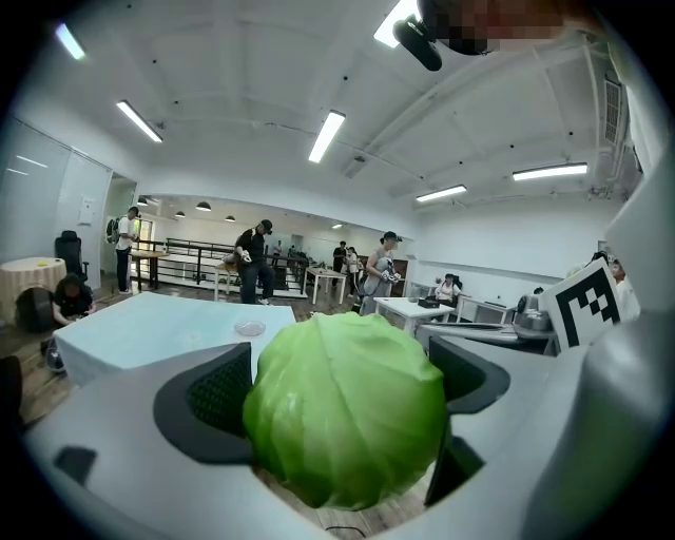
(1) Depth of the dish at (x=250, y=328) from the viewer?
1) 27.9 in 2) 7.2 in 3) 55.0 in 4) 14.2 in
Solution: 1) 27.9 in
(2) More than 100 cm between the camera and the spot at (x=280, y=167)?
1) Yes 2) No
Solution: 1) Yes
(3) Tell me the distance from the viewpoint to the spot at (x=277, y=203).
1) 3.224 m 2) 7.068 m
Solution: 1) 3.224 m
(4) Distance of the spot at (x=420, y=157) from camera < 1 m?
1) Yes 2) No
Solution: 2) No
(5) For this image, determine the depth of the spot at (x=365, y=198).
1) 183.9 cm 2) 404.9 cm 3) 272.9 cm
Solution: 2) 404.9 cm
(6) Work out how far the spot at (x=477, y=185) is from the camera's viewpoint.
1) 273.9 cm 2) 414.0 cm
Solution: 1) 273.9 cm
